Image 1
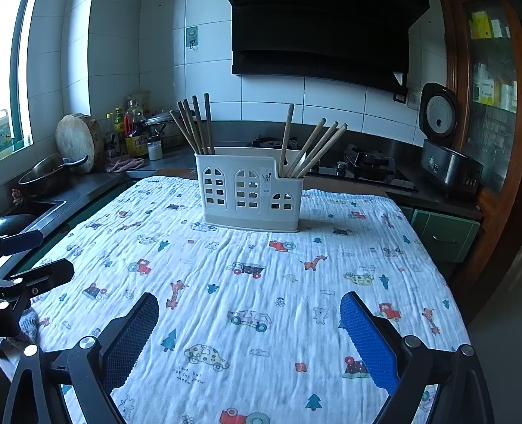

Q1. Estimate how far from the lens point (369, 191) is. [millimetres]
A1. ~654 mm

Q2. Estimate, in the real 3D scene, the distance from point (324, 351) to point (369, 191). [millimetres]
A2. ~555 mm

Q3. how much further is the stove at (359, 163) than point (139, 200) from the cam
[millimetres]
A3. ~346 mm

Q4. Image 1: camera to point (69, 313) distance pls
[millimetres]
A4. ~223 mm

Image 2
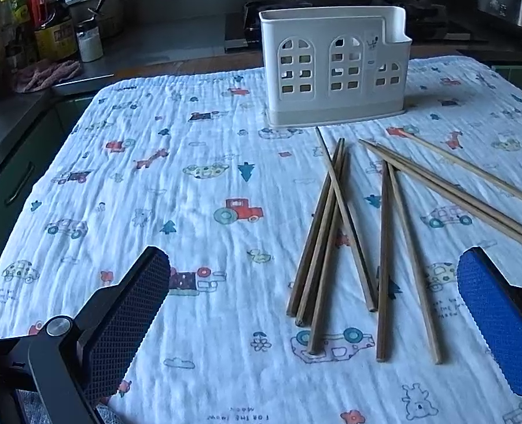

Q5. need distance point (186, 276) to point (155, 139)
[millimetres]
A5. ~238 mm

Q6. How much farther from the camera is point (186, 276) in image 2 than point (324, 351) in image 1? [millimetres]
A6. 71 mm

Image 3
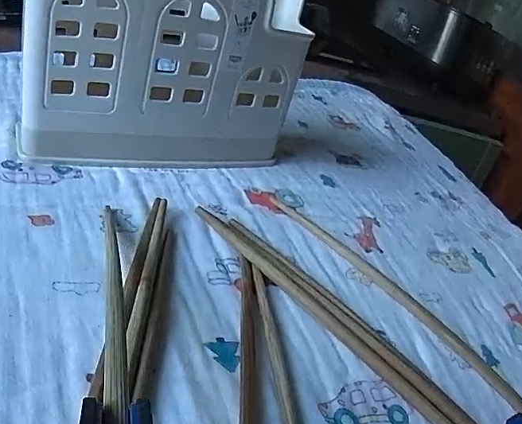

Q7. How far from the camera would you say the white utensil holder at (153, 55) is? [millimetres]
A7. ~283 mm

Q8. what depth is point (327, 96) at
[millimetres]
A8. ~596 mm

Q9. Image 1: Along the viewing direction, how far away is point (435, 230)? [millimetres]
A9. ~701 mm

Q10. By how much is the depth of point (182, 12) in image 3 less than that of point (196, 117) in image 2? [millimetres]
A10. 222 mm

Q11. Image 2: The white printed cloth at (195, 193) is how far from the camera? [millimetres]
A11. ~366 mm

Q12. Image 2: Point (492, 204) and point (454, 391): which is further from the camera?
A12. point (492, 204)

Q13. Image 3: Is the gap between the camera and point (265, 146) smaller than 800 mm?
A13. yes

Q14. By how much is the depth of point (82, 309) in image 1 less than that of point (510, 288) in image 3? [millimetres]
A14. 131 mm

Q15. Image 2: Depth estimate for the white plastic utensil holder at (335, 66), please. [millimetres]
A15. ~399 mm

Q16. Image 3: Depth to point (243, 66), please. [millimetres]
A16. ~317 mm

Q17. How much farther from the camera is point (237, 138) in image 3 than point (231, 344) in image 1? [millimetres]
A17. 128 mm

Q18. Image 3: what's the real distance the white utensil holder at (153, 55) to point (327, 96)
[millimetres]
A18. ~349 mm

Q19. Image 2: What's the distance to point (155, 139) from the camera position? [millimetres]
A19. ~458 mm

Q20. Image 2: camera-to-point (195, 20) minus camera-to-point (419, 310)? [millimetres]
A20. ~791 mm

